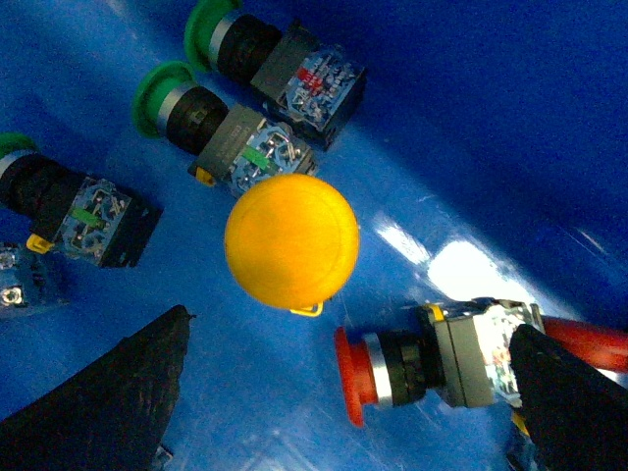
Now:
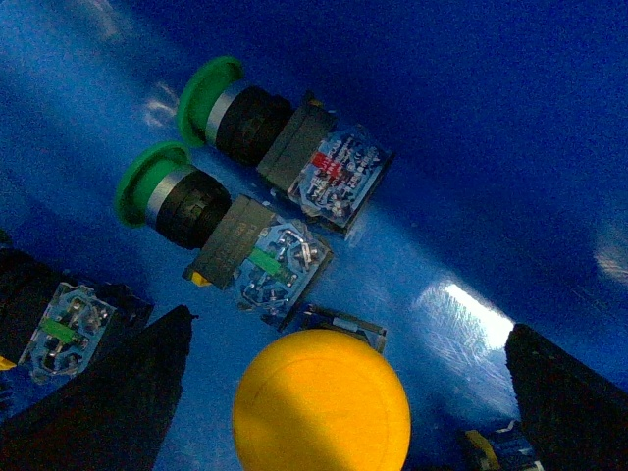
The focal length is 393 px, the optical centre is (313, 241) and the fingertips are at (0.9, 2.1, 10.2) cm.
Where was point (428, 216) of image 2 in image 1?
[399, 132]
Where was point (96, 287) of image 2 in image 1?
[115, 184]
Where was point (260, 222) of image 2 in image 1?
[253, 125]
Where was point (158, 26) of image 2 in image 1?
out of view
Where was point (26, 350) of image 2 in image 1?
[58, 232]
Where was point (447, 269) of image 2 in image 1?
[414, 178]
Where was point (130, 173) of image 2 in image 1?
[143, 85]
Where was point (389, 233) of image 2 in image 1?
[364, 146]
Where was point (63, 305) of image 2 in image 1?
[88, 196]
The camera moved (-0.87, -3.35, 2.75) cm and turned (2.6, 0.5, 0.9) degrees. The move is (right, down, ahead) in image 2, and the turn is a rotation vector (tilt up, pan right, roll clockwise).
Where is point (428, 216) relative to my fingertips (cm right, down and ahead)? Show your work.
In image 1: (399, 132)
Lens distortion: small
Without the rotation = (399, 132) rotated by (-2.6, -0.5, -0.9) degrees = (393, 150)
Disparity in y = 150 − 216 = -66 px
Pixels from centre = 150 − 241 = -91 px
Depth = (focal length × move down − pixels from centre × move ahead) / disparity = (393 × (-3.35) − (-91) × 2.75) / (-66) = (-1316.55 − (-250.25)) / (-66) = -1066.3 / (-66) = 16.2 cm
Right of the camera = (x − centre x) × depth / focal length = (428 − 313) × 16.2 / 393 = 4.7 cm
Down from the camera = (y − centre y) × depth / focal length = (216 − 241) × 16.2 / 393 = -1.0 cm
From the fingertips = (right, down, depth) − fingertips = (4.7, -1.0, 16.2) − (0.9, 2.1, 10.2) = (3.8, -3.1, 6.0) cm
Between the fingers? no
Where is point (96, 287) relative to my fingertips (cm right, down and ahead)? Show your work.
In image 1: (115, 184)
Lens distortion: small
Without the rotation = (115, 184) rotated by (-2.6, -0.5, -0.9) degrees = (111, 205)
Disparity in y = 205 − 287 = -82 px
Pixels from centre = 205 − 241 = -36 px
Depth = (focal length × move down − pixels from centre × move ahead) / disparity = (393 × (-3.35) − (-36) × 2.75) / (-82) = (-1316.55 − (-99)) / (-82) = -1217.55 / (-82) = 14.8 cm
Right of the camera = (x − centre x) × depth / focal length = (96 − 313) × 14.8 / 393 = -8.2 cm
Down from the camera = (y − centre y) × depth / focal length = (287 − 241) × 14.8 / 393 = 1.7 cm
From the fingertips = (right, down, depth) − fingertips = (-8.2, 1.7, 14.8) − (0.9, 2.1, 10.2) = (-9.1, -0.4, 4.6) cm
Between the fingers? no
